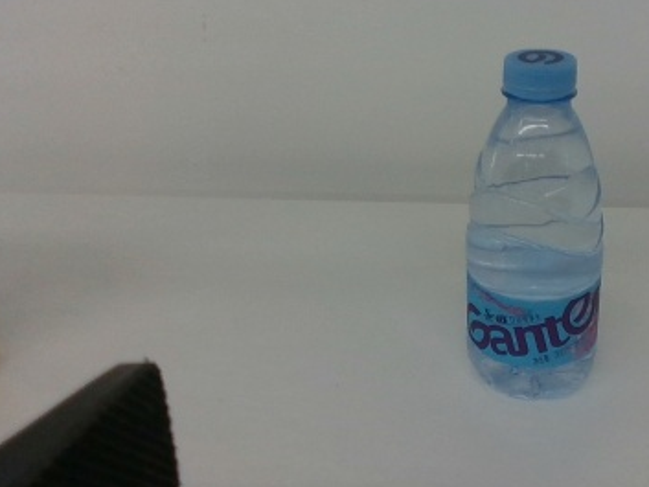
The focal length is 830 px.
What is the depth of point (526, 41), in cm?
60.3
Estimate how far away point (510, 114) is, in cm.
34.4
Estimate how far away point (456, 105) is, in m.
0.63
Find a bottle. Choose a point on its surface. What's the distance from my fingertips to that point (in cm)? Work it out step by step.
Where the fingertips would meet: at (488, 435), depth ≈ 11.9 cm
Bottle: at (534, 228), depth ≈ 34.9 cm
Ahead = object depth − fingertip depth = 34.9 − 11.9 = 23.0 cm
Right of the fingertips ≈ 3.3 cm
Down from the fingertips ≈ -2.5 cm
Straight-line distance = √(ahead² + right² + down²) = √(23.0² + 3.3² + (-2.5)²) = 23.4 cm
